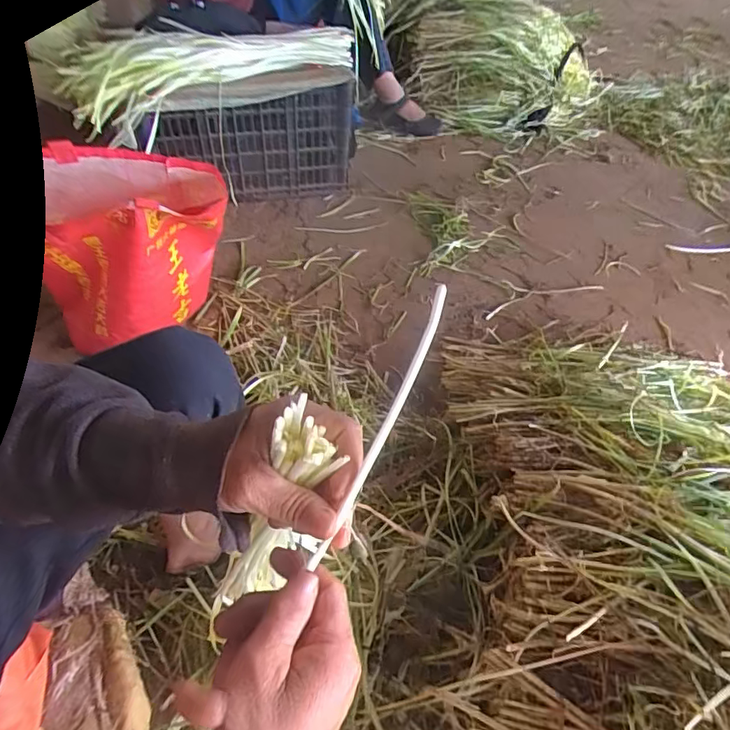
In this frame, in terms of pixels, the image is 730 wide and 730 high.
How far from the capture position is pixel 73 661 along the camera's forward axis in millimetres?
519

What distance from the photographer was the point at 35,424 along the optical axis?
32.8cm

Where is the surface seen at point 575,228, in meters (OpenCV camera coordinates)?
(0.588, -0.382, 1.398)

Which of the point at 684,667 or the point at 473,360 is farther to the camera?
the point at 473,360

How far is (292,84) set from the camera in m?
1.15

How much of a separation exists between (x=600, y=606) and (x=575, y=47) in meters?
1.89

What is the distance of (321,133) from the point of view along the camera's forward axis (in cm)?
124.5

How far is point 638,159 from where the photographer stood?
1672 mm

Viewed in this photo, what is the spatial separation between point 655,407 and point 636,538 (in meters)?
0.36

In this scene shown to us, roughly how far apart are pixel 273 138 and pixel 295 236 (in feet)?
0.78

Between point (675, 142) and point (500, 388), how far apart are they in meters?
1.39

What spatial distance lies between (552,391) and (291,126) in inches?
34.32

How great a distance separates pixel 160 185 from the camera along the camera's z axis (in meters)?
0.84

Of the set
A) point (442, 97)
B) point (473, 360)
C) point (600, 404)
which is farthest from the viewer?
point (442, 97)

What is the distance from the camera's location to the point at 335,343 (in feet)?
3.44

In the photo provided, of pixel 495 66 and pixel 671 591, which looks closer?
pixel 671 591

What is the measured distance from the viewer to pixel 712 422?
85.6cm

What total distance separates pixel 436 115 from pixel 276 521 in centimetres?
161.4

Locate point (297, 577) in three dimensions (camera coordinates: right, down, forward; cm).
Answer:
(-3.5, 11.1, 26.2)

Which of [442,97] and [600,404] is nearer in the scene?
[600,404]

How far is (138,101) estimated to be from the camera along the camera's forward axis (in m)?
1.02

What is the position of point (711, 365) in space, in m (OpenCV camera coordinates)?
(0.751, 0.001, 1.085)

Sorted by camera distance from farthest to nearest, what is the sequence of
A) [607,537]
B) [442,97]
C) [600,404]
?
[442,97], [600,404], [607,537]
